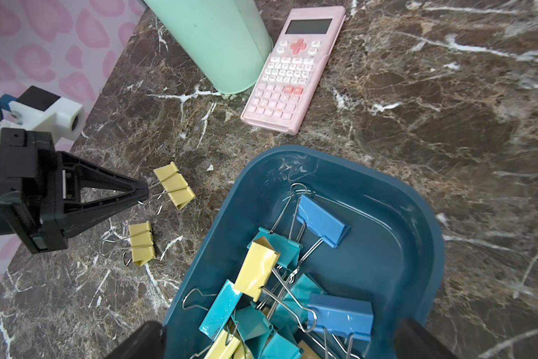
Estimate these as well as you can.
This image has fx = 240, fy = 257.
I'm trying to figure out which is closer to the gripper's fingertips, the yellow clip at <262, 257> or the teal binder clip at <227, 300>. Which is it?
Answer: The yellow clip
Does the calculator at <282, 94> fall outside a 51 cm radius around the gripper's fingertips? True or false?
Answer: False
